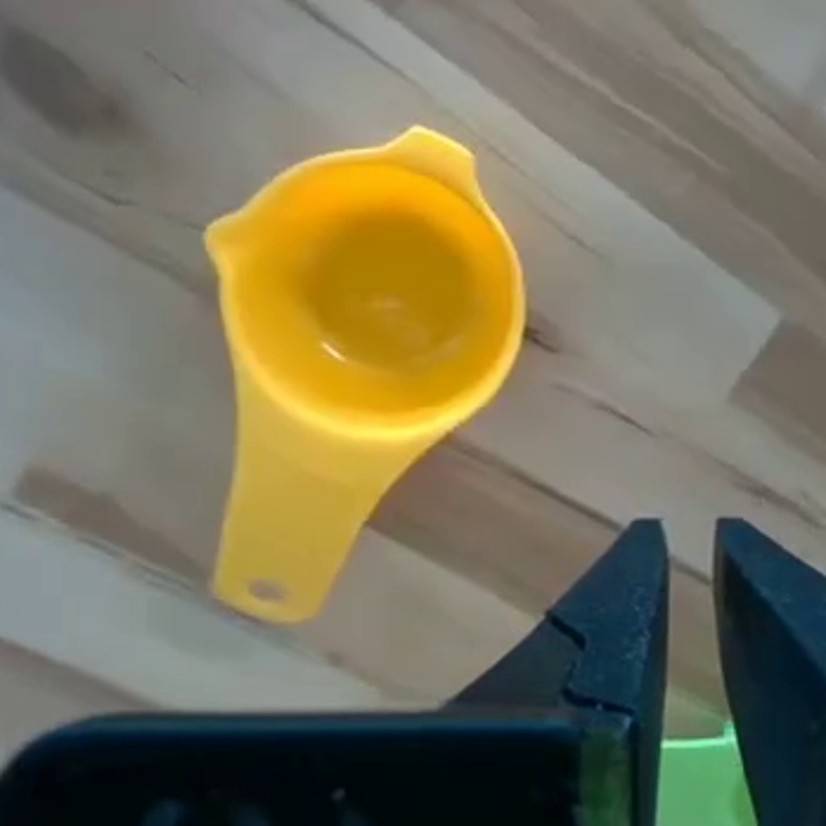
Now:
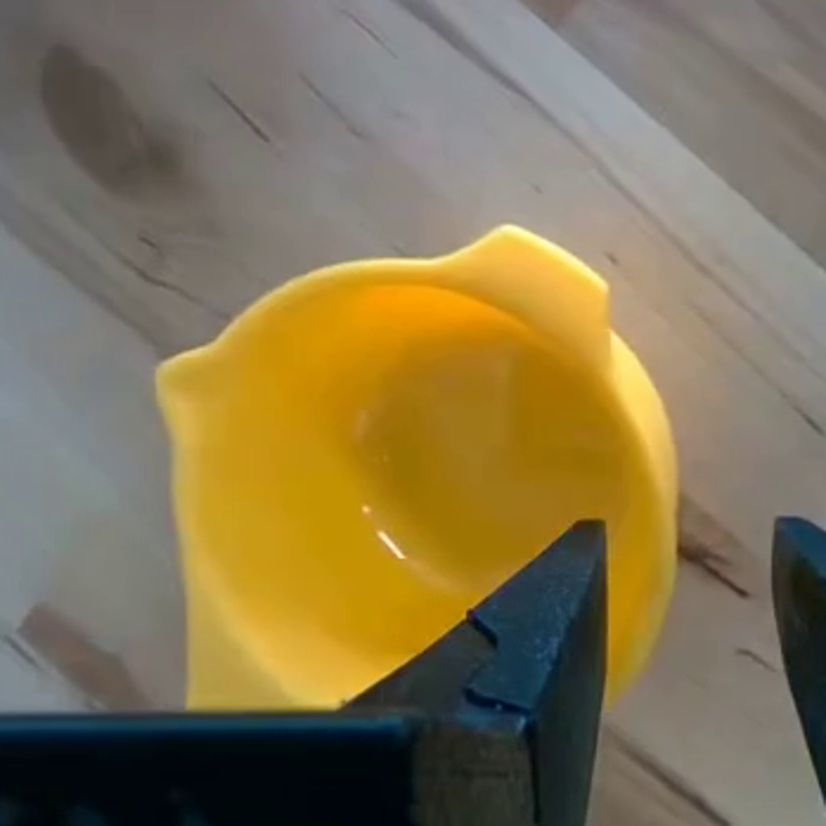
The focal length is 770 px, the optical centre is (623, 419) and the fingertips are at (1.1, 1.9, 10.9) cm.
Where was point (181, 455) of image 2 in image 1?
[226, 287]
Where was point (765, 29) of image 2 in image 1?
[517, 15]
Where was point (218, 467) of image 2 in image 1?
[249, 291]
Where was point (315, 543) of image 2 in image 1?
[296, 350]
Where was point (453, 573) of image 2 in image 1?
[373, 364]
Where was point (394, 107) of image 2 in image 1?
[288, 69]
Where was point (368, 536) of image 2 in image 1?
[317, 345]
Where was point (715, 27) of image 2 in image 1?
[490, 15]
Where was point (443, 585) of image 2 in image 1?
[368, 370]
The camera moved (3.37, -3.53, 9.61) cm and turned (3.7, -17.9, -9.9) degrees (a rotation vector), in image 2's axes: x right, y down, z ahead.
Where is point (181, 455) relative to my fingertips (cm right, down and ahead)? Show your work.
In image 1: (226, 287)
Lens distortion: small
Corrected for the turn = (226, 287) rotated by (-3.7, 17.9, 9.9) degrees = (518, 308)
Shift in x = 518 - 181 = 337 px
Pixels from centre = 518 - 623 = -105 px
Depth = (focal length * move right - pixels from centre * move ahead) / shift = (770 * 3.37 - (-105) * 9.61) / 337 = (2594.9 - (-1009.05)) / 337 = 3603.95 / 337 = 10.7 cm
Right of the camera = (x - centre x) * depth / focal length = (181 - 623) * 10.7 / 770 = -6.1 cm
Down from the camera = (y - centre y) * depth / focal length = (455 - 419) * 10.7 / 770 = 0.5 cm
Offset = (right, down, depth) - fingertips = (-6.1, 0.5, 10.7) - (1.1, 1.9, 10.9) = (-7.2, -1.4, -0.2) cm
Between the fingers? no
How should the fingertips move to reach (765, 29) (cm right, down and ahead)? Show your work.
In image 1: (517, 15)
Lens distortion: too large to triangulate
Depth: about 11.8 cm
Right of the camera = (x - centre x) * depth / focal length = (765 - 623) * 11.8 / 770 = 2.2 cm
Down from the camera = (y - centre y) * depth / focal length = (29 - 419) * 11.8 / 770 = -6.0 cm
Offset = (right, down, depth) - fingertips = (2.2, -6.0, 11.8) - (1.1, 1.9, 10.9) = (1.1, -7.9, 0.9) cm
Between the fingers? no
